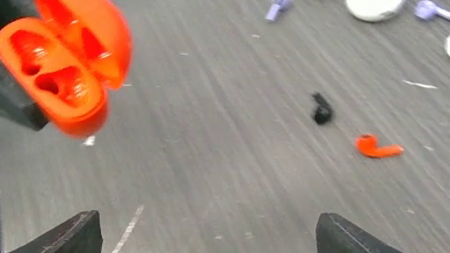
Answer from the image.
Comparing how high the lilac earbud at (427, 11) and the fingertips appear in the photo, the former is higher.
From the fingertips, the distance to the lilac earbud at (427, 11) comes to 13.3 inches.
